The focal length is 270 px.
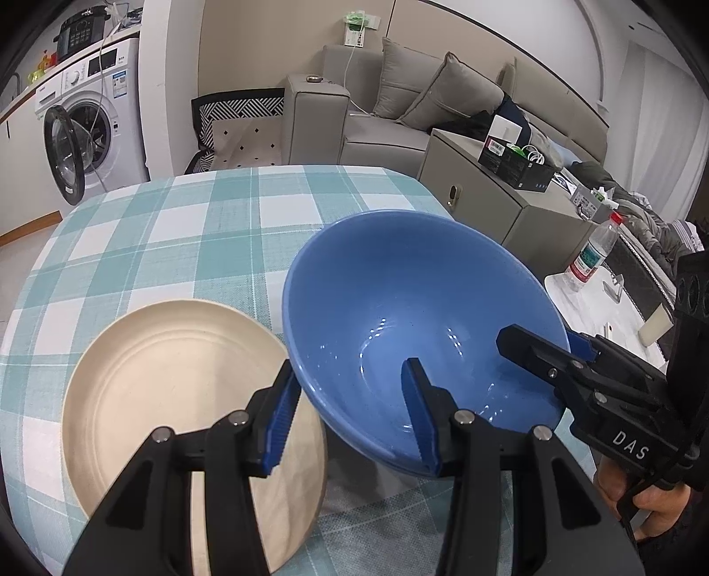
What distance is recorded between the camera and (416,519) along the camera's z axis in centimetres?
13.9

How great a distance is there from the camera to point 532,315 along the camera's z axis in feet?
0.53

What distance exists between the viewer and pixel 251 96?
3.802 feet

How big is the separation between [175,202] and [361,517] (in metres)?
0.43

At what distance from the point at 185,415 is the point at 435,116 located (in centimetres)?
137.3

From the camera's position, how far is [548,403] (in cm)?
11.5

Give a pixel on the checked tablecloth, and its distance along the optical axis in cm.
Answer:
(177, 231), 28.4 cm

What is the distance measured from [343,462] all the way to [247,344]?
107mm

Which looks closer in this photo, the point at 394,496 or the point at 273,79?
the point at 394,496

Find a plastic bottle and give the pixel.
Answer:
[594, 253]

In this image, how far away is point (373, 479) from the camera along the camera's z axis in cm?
15.7

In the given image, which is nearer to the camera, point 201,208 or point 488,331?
point 488,331

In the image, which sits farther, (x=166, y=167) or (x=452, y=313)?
(x=166, y=167)

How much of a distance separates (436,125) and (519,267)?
1240 millimetres

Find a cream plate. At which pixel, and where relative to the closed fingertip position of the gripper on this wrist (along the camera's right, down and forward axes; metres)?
(177,390), offset (-0.130, 0.037, 0.033)

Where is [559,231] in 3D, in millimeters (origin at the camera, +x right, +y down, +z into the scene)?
(512, -155, 517)

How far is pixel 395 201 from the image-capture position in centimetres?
40.4

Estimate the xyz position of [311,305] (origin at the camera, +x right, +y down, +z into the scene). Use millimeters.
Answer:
(-22, 6, 143)

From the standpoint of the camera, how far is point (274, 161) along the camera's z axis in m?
1.47

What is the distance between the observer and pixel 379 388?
0.554 feet

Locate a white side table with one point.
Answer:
[590,301]
